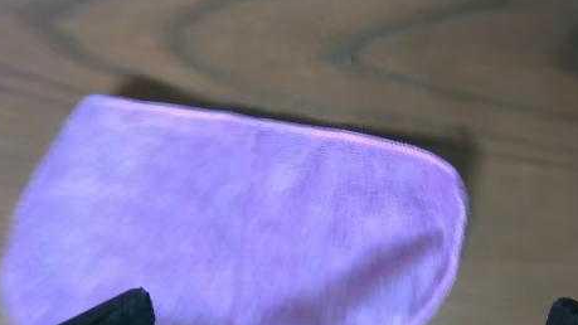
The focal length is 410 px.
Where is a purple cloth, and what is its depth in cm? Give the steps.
Pixel: (280, 224)
Endpoints: (12, 231), (441, 300)
Size in the image = sqrt((441 - 12)^2 + (300 - 231)^2) = 435 px
True size: about 28.1 cm
Distance = focal length * true size / size in the image = 410 * 28.1 / 435 = 26.5 cm
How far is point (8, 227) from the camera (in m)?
0.275
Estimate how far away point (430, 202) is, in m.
0.237
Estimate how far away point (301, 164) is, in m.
0.245
